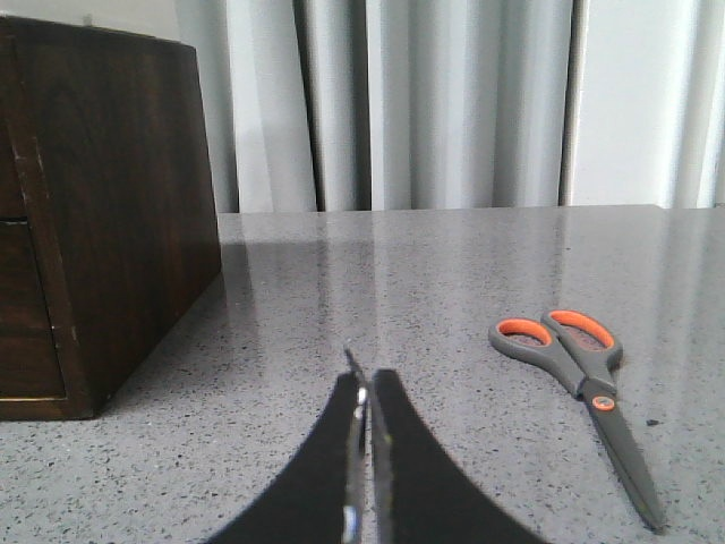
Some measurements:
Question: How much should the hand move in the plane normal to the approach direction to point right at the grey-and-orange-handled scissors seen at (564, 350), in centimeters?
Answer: 12.5 centimeters to the right, then 10.3 centimeters down

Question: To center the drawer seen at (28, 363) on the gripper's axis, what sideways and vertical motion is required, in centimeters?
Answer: 17.8 centimeters to the left, then 8.5 centimeters down

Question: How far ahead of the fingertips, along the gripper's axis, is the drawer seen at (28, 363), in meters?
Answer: around 0.164 meters

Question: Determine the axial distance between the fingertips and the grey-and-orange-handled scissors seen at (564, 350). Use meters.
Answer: around 0.203 meters

